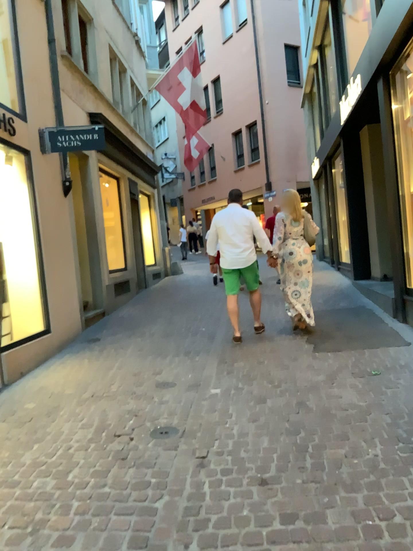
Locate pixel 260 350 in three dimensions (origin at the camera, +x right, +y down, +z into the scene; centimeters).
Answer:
(57, 85, 482)

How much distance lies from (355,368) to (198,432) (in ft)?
5.26

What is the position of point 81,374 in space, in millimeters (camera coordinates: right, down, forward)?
(-1205, 1021, 4492)

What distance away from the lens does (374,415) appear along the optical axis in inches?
119

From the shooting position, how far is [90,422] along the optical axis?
3.35m

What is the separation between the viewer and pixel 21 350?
4.73m

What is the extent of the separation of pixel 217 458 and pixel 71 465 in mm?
875

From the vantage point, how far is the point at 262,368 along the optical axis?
4.26 metres

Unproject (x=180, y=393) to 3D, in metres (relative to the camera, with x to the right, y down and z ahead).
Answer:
(-0.21, 1.03, 3.81)

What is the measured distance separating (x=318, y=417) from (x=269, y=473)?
74cm

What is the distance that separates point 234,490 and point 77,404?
5.85 feet

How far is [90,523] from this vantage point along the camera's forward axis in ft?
7.26

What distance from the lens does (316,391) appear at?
3.54 metres

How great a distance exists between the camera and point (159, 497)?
93.7 inches

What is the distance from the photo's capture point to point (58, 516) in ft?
7.46

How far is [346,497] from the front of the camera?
2195 mm
